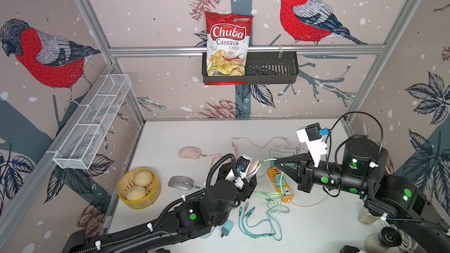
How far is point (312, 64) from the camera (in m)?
1.04
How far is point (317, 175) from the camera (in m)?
0.48
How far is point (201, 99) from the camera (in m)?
1.19
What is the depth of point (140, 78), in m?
1.09
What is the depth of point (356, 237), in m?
0.82
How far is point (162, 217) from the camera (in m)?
0.50
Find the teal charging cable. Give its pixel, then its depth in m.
(264, 228), 0.851 m
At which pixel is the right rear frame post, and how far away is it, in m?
(358, 96), 1.143 m
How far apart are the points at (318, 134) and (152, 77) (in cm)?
89.4
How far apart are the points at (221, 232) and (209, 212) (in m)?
0.37
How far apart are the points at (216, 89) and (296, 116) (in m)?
0.50
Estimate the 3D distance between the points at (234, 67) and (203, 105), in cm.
39.4
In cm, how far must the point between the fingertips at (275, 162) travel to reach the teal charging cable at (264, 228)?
41.5
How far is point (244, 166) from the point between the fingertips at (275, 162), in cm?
8.2
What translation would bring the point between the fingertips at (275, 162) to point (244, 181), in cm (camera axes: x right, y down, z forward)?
-8.2, 4.9, -0.3
